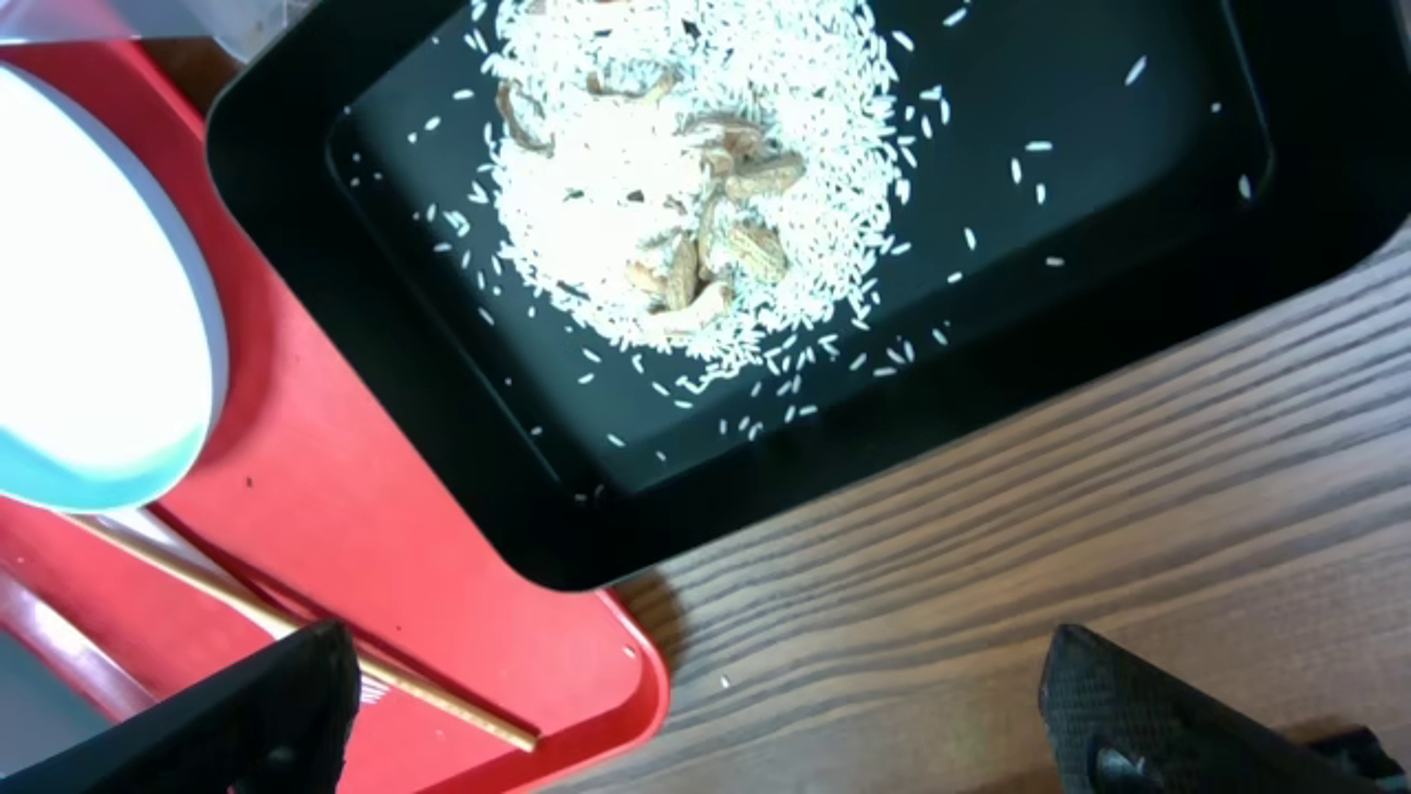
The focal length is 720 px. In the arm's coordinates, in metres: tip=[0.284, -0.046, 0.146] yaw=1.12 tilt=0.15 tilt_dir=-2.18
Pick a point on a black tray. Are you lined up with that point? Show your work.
Black tray: pixel (1187, 254)
Spot straight below the gripper: (770, 318)
Gap right in the picture: about 0.119 m
Gap up in the picture: about 0.027 m
Picture right, in the arm's axes = (cos(yaw), sin(yaw)) = (cos(1.12), sin(1.12)) = (0.436, 0.900)
Picture up, in the arm's axes = (-sin(yaw), cos(yaw)) = (-0.900, 0.436)
Move = gap right * picture right + gap up * picture up = 0.119 * (0.436, 0.900) + 0.027 * (-0.900, 0.436) = (0.028, 0.119) m
Target = tip + move = (0.284, -0.046) + (0.028, 0.119) = (0.312, 0.073) m
Length of the move = sqrt(0.028^2 + 0.119^2) = 0.122 m
Lined up (within 0.02 m)? 0.122 >= 0.02, so no
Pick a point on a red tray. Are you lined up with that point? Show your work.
Red tray: pixel (311, 499)
Spot straight below the gripper: (770, 318)
Gap right in the picture: about -0.191 m
Gap up in the picture: about -0.091 m
Picture right, in the arm's axes = (cos(yaw), sin(yaw)) = (cos(1.12), sin(1.12)) = (0.436, 0.900)
Picture up, in the arm's axes = (-sin(yaw), cos(yaw)) = (-0.900, 0.436)
Move = gap right * picture right + gap up * picture up = -0.191 * (0.436, 0.900) + (-0.091) * (-0.900, 0.436) = (-0.001, -0.212) m
Target = tip + move = (0.284, -0.046) + (-0.001, -0.212) = (0.283, -0.258) m
Length of the move = sqrt((-0.001)^2 + (-0.212)^2) = 0.212 m
Lined up (within 0.02 m)? 0.212 >= 0.02, so no
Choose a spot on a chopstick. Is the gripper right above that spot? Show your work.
Chopstick: pixel (173, 565)
Spot straight below the gripper: (770, 318)
Gap right in the picture: about -0.264 m
Gap up in the picture: about -0.128 m
Picture right, in the arm's axes = (cos(yaw), sin(yaw)) = (cos(1.12), sin(1.12)) = (0.436, 0.900)
Picture up, in the arm's axes = (-sin(yaw), cos(yaw)) = (-0.900, 0.436)
Move = gap right * picture right + gap up * picture up = -0.264 * (0.436, 0.900) + (-0.128) * (-0.900, 0.436) = (0.000, -0.293) m
Target = tip + move = (0.284, -0.046) + (0.000, -0.293) = (0.284, -0.339) m
Length of the move = sqrt(0.000^2 + (-0.293)^2) = 0.293 m
Lined up (within 0.02 m)? 0.293 >= 0.02, so no
